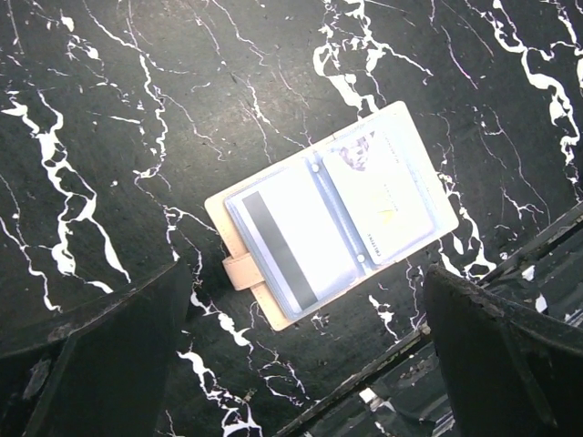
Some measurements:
Query: How far is the tan leather-like folding card holder near x=245, y=270 from the end of the gripper fingers? In m, please. Number only.
Result: 0.118
